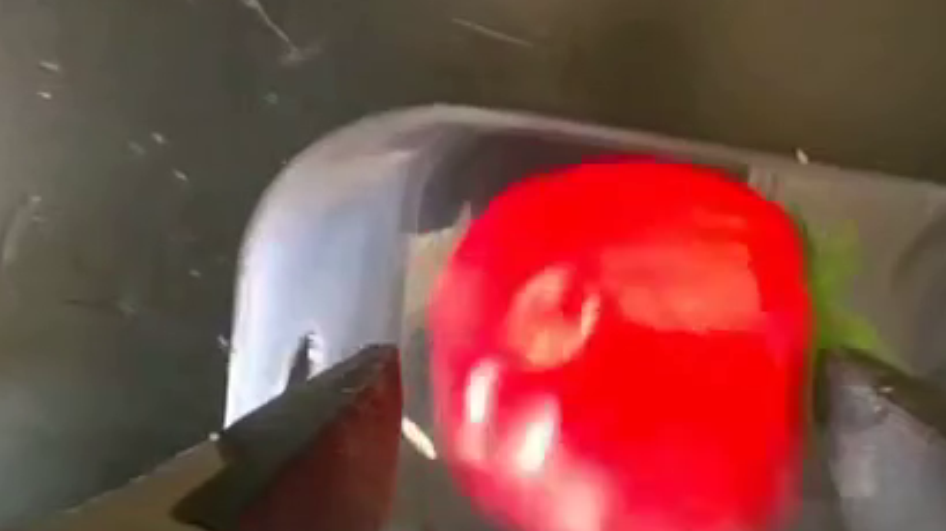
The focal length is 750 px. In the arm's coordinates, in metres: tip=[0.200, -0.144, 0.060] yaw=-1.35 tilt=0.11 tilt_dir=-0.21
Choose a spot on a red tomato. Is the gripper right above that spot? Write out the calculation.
Red tomato: pixel (619, 317)
Going straight down, the gripper lands at: (618, 383)
Gap right in the image ≈ -0.001 m
Gap up in the image ≈ 0.014 m
Image right, in the arm's axes = (cos(yaw), sin(yaw)) = (cos(-1.35), sin(-1.35)) = (0.219, -0.976)
Image up, in the arm's axes = (-sin(yaw), cos(yaw)) = (0.976, 0.219)
Move = gap right * image right + gap up * image up = -0.001 * (0.219, -0.976) + 0.014 * (0.976, 0.219) = (0.013, 0.004) m
Goal = tip + move = (0.200, -0.144) + (0.013, 0.004) = (0.213, -0.140) m
Distance to move = sqrt(0.013^2 + 0.004^2) = 0.014 m
Lined up (within 0.02 m)? 0.014 < 0.02, so yes
